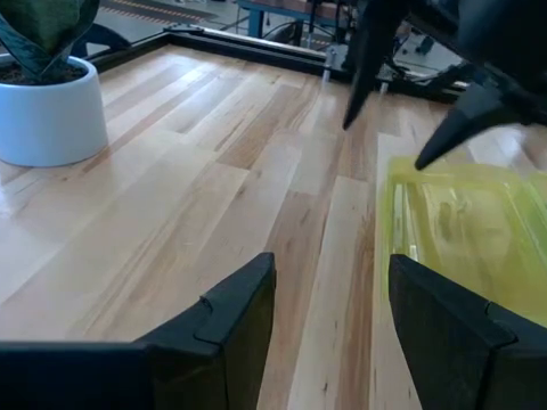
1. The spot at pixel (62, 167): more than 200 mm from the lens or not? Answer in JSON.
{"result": true}
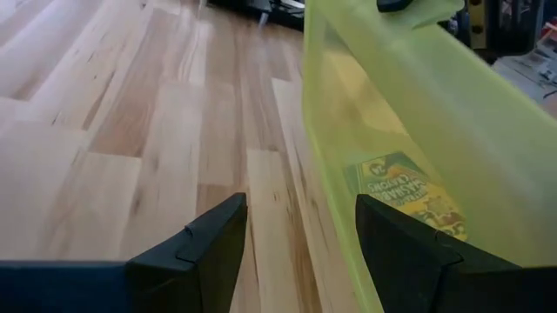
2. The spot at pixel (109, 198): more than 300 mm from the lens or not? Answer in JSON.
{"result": false}
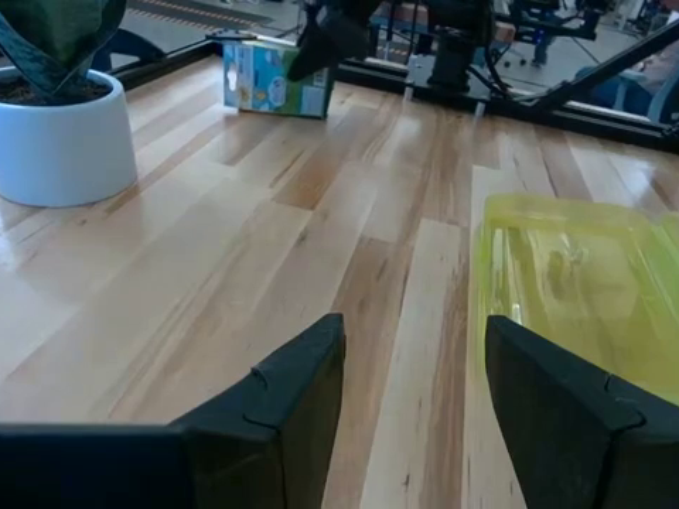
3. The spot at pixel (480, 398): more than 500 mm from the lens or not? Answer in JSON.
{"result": false}
